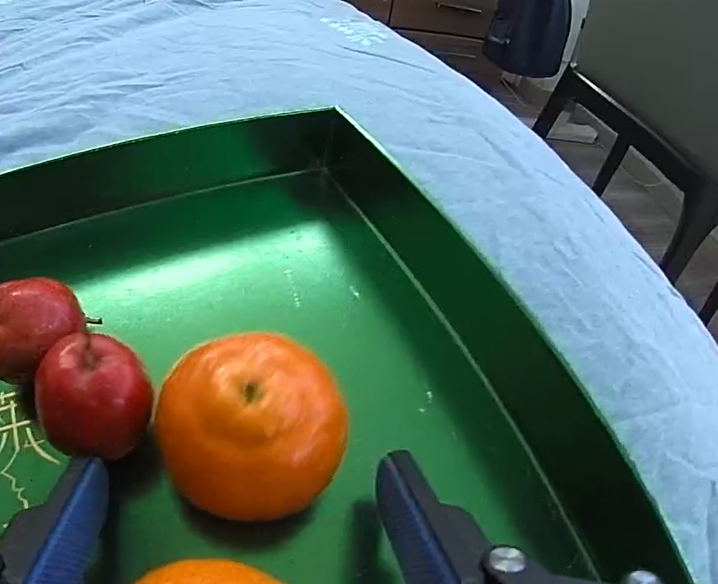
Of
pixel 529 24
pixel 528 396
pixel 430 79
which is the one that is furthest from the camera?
pixel 529 24

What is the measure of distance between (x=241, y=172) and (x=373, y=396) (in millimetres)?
111

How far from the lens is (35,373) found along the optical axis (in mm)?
116

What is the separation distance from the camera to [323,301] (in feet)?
0.565

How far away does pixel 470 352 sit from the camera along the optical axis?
166 mm

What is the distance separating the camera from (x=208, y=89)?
26.8cm

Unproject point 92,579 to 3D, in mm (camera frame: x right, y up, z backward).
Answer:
(-62, -71, -96)

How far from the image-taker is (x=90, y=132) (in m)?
0.220

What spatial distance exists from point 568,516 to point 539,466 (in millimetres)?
19

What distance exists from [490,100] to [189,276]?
0.286 meters

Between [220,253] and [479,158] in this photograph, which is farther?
[479,158]

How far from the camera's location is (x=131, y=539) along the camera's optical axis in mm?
106

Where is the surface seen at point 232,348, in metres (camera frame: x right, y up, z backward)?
(-0.028, -0.013, -0.110)

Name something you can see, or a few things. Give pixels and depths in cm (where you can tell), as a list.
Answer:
- grey chair (691,49)
- green tray (494,303): 15.2 cm

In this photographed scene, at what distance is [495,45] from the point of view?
130.1cm

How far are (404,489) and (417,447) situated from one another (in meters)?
0.042

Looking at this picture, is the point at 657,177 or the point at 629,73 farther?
the point at 657,177

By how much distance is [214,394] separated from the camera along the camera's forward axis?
0.335ft
